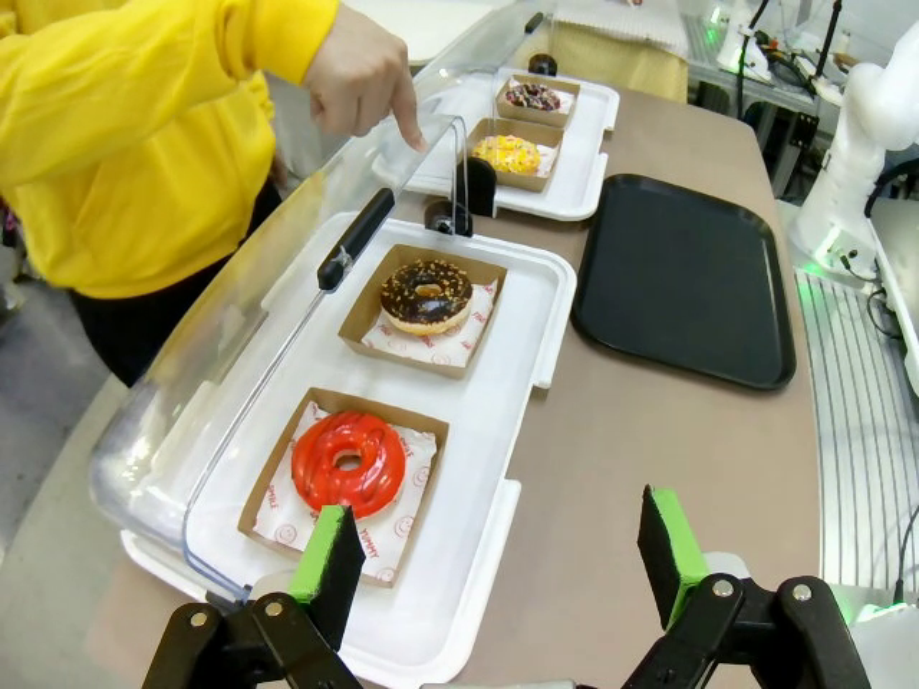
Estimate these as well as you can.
1. Measured side to side, is the chocolate crumb-topped donut near (425, 297) larger than 4.6cm? (yes/no)
Yes
